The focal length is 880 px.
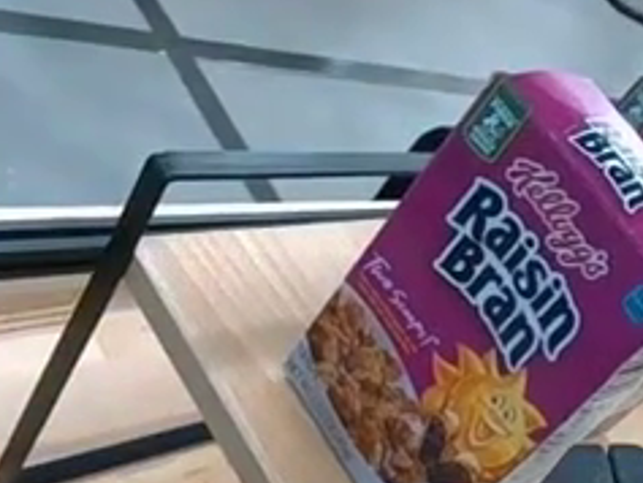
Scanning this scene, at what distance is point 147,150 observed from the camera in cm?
205.2

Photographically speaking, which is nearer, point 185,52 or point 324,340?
point 324,340

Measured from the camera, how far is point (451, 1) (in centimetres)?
358.9

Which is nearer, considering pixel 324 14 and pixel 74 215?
pixel 74 215

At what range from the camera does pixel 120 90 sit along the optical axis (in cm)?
216.6

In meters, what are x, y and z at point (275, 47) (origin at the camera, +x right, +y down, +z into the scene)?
(-0.110, -0.541, 2.649)

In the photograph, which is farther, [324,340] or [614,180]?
[324,340]

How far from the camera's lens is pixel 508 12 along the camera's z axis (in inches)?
151.51

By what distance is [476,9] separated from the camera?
144.60 inches

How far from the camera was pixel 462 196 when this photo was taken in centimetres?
22.4

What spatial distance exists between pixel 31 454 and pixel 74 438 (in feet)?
0.07

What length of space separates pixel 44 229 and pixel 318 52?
93.17 inches

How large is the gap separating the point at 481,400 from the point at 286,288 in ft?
0.35

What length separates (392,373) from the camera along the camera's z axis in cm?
24.9

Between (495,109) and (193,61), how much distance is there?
2.24 m

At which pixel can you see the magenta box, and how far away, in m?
(505, 305), 0.217 m

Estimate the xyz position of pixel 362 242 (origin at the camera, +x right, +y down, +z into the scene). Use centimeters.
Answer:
(1.7, 0.1, 35.2)

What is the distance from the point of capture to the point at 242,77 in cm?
246.7
